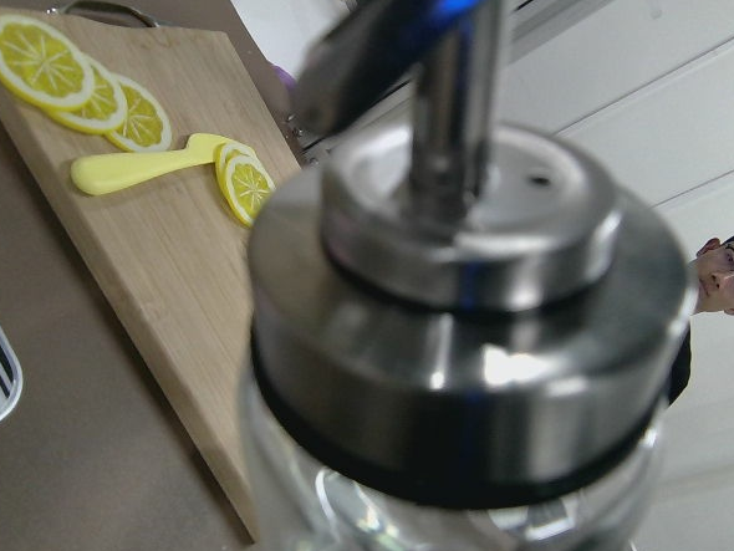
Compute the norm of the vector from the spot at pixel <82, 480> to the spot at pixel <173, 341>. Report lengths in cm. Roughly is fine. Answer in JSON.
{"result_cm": 8}

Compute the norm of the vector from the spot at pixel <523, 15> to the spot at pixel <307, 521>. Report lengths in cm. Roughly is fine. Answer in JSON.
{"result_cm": 40}

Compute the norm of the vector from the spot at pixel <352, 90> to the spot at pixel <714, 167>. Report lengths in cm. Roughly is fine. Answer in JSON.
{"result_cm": 236}

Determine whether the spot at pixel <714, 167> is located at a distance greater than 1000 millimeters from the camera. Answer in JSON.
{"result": true}

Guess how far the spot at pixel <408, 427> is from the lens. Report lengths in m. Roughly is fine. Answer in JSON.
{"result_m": 0.18}

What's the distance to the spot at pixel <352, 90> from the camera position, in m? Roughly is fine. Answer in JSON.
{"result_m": 0.15}

